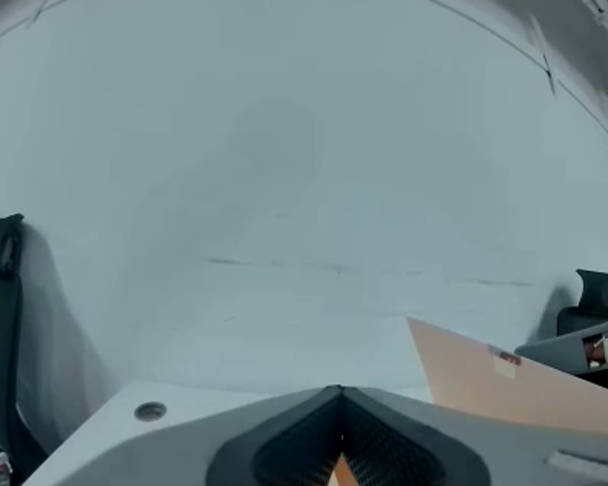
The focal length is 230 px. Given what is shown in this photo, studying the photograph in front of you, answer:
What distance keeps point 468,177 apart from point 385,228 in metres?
0.325

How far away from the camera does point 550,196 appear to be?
0.600 metres

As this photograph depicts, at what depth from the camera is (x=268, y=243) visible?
1.756 ft

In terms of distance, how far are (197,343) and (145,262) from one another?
229 millimetres

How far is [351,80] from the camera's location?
1.895 feet

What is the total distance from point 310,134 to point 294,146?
5.1 centimetres

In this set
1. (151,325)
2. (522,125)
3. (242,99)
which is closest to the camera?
(151,325)

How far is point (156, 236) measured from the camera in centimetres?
52.2

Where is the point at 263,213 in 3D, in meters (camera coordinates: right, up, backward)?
(-0.092, 0.069, -0.539)

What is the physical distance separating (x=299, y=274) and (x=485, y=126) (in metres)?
0.764

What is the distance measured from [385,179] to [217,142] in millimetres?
420

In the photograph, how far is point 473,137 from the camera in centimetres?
59.1

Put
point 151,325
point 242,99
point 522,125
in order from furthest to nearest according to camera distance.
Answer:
point 522,125, point 242,99, point 151,325

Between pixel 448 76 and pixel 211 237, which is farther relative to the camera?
pixel 448 76

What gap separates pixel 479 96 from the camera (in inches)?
23.93

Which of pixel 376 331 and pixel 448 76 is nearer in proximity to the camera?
pixel 376 331

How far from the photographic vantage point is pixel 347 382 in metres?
0.510

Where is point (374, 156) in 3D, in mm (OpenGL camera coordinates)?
(175, 226, -565)

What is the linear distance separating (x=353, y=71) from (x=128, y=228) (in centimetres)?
70.9

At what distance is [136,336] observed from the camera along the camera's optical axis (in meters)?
0.498

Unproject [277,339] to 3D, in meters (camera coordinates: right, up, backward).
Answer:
(-0.066, -0.223, -0.516)

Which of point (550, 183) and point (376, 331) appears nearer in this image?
point (376, 331)

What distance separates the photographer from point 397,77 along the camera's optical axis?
0.588 metres
